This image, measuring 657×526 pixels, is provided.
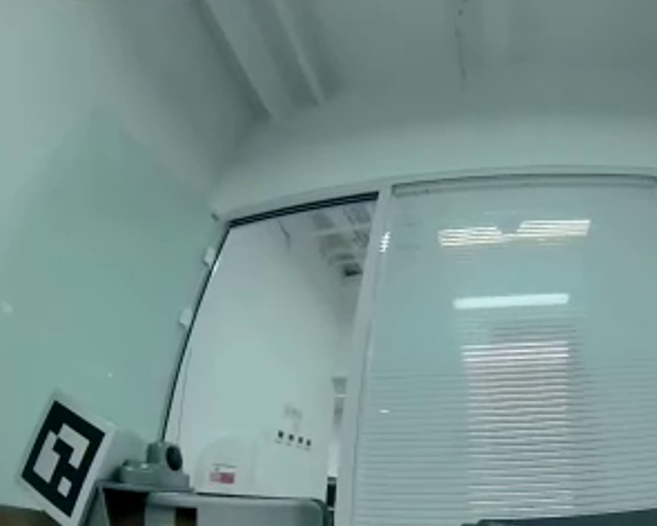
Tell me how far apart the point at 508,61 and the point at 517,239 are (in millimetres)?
1703

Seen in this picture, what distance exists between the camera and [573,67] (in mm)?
1906

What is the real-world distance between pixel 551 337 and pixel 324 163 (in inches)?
59.57

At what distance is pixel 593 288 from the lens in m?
0.917

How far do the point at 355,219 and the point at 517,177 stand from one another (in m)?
1.812

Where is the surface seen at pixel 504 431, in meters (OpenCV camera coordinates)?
(0.470, 0.469, 0.773)

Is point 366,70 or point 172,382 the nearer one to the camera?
point 172,382

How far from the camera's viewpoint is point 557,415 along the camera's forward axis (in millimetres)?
724

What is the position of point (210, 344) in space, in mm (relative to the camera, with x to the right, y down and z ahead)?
(-709, 442, 2074)

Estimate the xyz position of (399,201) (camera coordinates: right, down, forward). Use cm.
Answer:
(31.2, -28.9, 158.9)

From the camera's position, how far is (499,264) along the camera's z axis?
3.757ft

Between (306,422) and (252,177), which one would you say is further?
(306,422)

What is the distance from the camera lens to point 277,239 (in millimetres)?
2854

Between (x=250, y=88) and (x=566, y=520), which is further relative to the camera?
(x=250, y=88)

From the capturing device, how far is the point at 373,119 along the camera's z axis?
2123mm

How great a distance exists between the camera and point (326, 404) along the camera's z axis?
114.96 inches

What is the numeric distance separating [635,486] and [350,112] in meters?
2.472

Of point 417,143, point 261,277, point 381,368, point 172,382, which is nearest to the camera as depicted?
point 381,368

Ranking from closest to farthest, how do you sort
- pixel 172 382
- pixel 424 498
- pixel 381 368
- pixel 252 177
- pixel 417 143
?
pixel 424 498, pixel 381 368, pixel 172 382, pixel 417 143, pixel 252 177

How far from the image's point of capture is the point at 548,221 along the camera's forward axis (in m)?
1.182

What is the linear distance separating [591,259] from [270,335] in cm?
214.4

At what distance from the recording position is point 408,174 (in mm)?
1623

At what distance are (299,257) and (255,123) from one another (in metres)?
1.106
